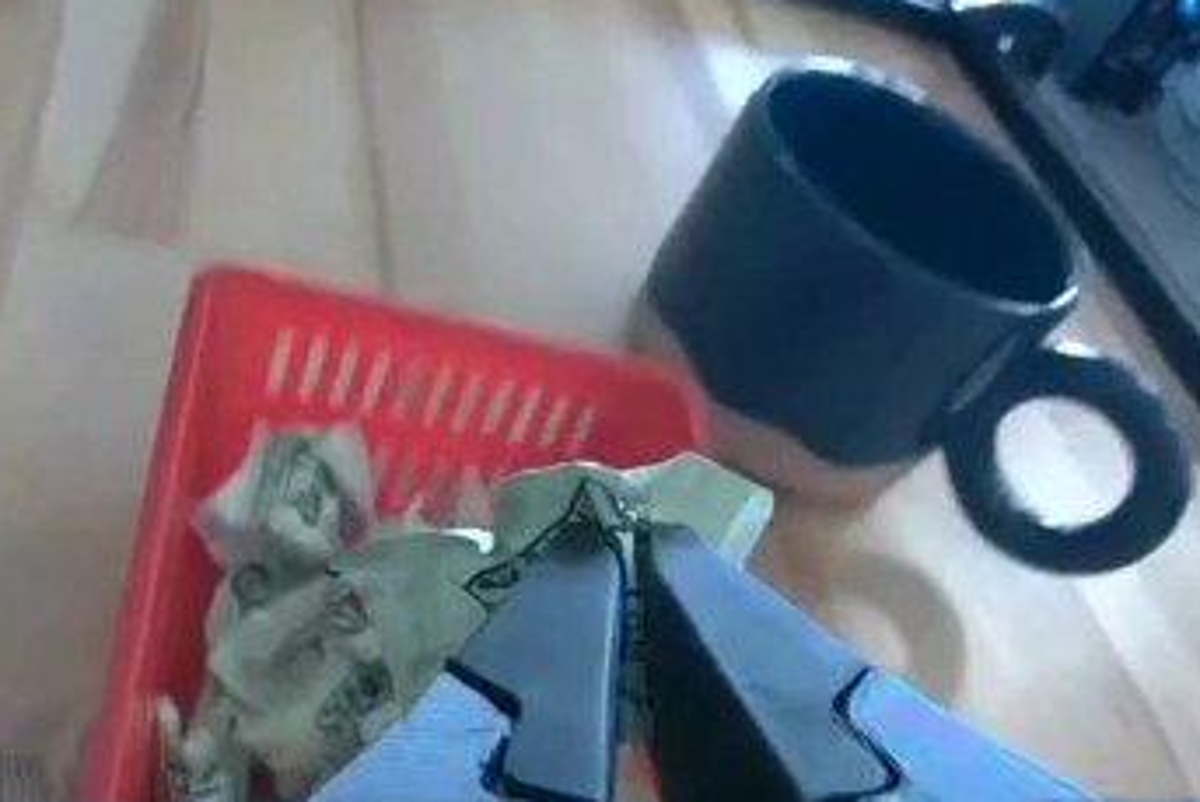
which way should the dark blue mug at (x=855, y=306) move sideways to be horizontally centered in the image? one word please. left
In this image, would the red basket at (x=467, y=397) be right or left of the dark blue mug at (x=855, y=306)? left
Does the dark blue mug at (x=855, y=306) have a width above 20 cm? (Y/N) N
